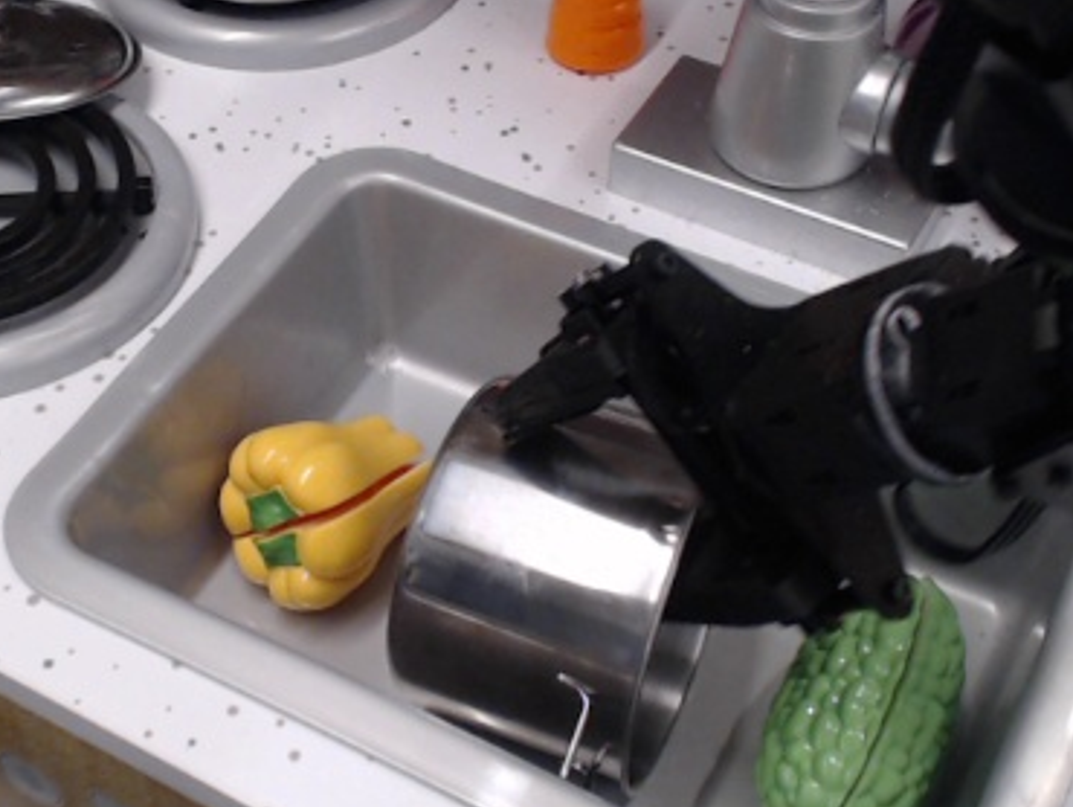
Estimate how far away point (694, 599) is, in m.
0.41
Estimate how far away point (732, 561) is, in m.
0.42
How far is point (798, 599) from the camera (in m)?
0.40
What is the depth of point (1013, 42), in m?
0.21
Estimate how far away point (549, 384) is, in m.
0.40
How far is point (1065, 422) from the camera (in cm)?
32.0
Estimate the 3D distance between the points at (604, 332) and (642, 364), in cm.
1.4
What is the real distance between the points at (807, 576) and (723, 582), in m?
0.02
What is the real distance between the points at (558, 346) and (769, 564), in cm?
7.0
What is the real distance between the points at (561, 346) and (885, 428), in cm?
8.1
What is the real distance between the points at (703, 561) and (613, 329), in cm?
7.5
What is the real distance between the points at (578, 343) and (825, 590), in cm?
8.0
